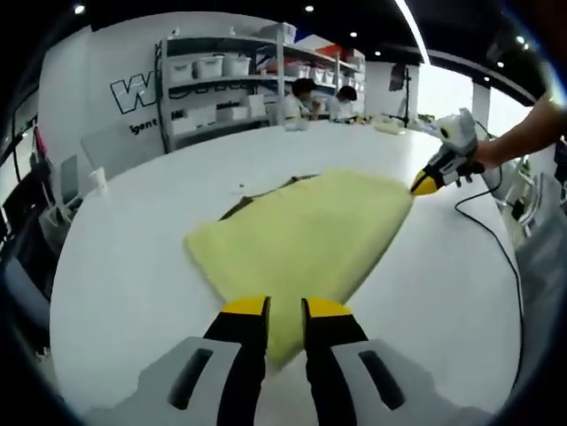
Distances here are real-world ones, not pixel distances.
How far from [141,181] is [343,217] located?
22.73 inches

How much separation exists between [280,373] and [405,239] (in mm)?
232

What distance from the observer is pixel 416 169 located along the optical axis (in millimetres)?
480

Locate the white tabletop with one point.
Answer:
(124, 266)

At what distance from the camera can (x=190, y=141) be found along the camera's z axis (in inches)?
82.24

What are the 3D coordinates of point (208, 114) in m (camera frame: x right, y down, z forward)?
(-0.938, -1.169, 1.899)

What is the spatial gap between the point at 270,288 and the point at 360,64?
5151mm

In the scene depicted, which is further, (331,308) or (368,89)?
(368,89)

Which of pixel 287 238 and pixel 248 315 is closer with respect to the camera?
pixel 248 315

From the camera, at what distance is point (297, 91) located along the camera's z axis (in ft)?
5.271

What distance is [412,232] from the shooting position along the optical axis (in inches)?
9.56

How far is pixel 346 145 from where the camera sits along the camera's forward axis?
655 mm

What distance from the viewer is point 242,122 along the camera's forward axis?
6.658ft

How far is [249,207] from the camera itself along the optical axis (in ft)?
0.966

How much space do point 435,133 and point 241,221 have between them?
3472 mm

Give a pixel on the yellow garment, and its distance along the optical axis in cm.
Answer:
[302, 228], 24.7 cm

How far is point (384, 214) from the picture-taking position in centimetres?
25.6

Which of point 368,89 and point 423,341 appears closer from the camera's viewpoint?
point 423,341

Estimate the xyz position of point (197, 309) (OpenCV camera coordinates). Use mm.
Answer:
(-90, 96, 154)
